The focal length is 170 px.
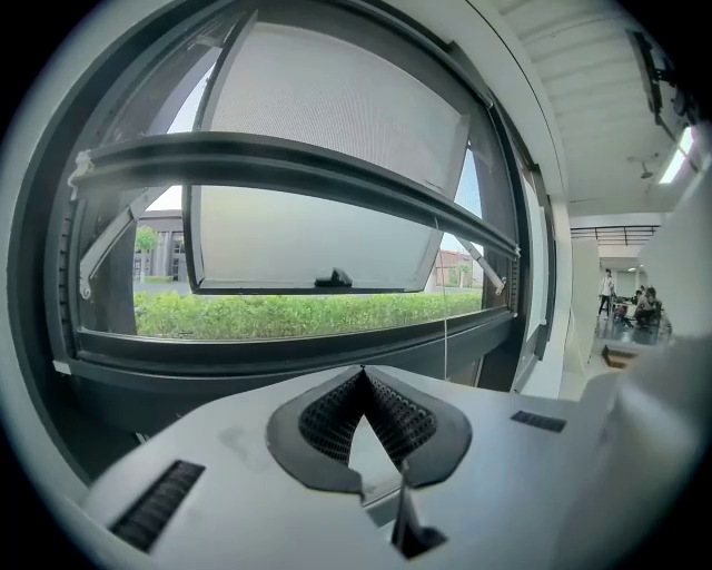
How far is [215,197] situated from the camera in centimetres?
29.4

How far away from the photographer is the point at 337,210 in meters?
0.438

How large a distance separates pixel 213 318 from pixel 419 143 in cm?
131.7

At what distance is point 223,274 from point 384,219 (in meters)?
0.492

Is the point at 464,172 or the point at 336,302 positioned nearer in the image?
the point at 464,172

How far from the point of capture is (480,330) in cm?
27.3

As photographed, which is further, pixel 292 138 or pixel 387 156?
pixel 387 156

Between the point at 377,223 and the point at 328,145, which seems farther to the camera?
the point at 377,223

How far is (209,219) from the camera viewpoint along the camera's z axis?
0.307 m

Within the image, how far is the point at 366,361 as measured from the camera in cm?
15.3

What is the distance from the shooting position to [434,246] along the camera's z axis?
62.7 cm

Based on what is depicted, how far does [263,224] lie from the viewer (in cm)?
37.1

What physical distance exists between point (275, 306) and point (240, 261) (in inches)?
29.64

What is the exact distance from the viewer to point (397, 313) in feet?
5.476

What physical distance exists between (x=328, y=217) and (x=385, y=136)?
30.0cm

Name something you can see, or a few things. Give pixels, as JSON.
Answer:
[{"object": "bar", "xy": [277, 166]}, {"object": "cord", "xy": [445, 323]}, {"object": "corridor", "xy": [623, 301]}]

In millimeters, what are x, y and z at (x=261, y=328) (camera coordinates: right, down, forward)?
(-645, 297, 1002)

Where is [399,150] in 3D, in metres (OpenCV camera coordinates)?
(0.124, -0.411, 0.431)
